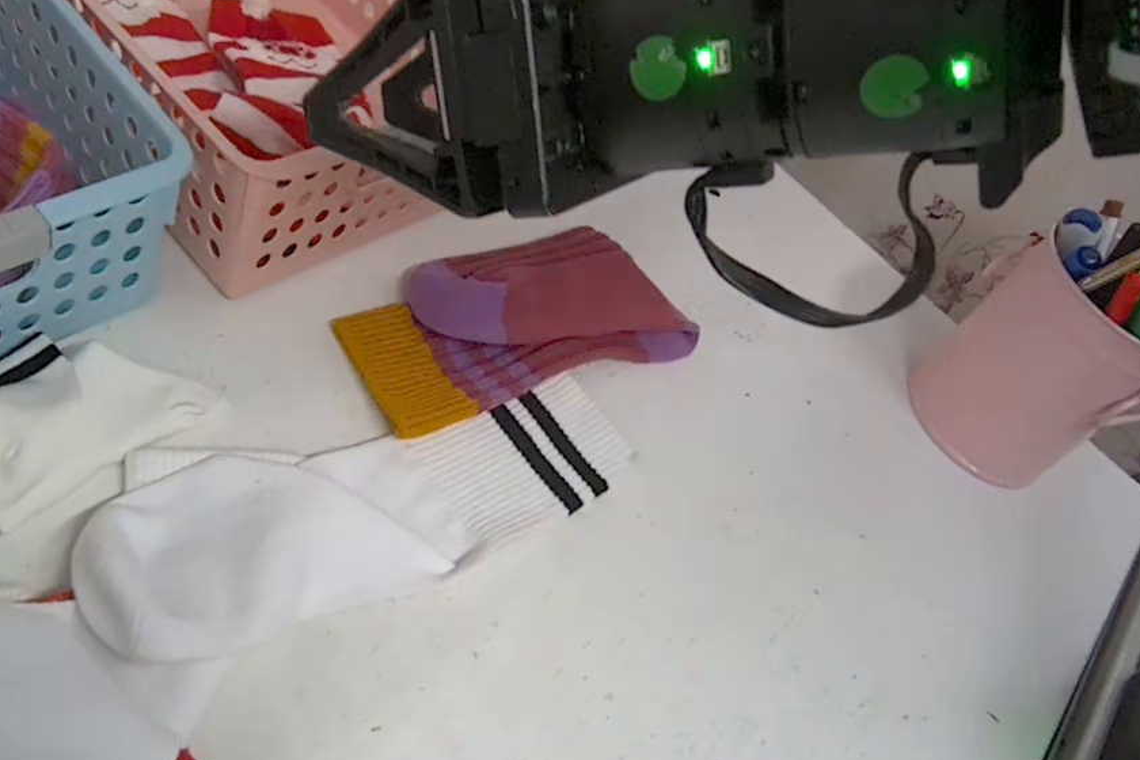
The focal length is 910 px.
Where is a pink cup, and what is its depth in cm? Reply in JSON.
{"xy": [1036, 373], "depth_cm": 48.4}
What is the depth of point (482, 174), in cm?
25.5
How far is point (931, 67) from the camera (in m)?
0.202
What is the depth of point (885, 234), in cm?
70.9
